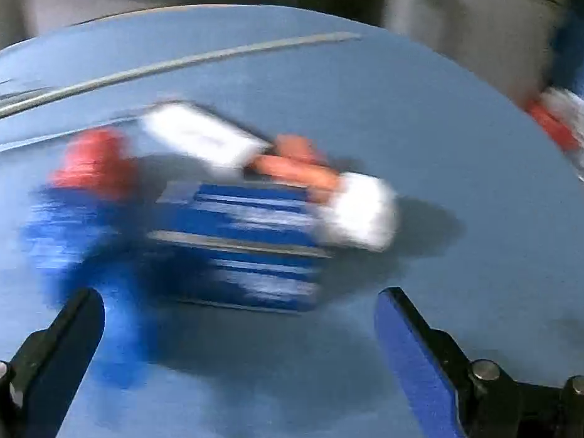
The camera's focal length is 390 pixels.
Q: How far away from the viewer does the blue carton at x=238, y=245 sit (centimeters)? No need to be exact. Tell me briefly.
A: In this image, the depth of the blue carton at x=238, y=245 is roughly 21 cm.
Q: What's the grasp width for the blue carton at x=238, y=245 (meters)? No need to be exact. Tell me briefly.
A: The blue carton at x=238, y=245 is roughly 0.10 m across.
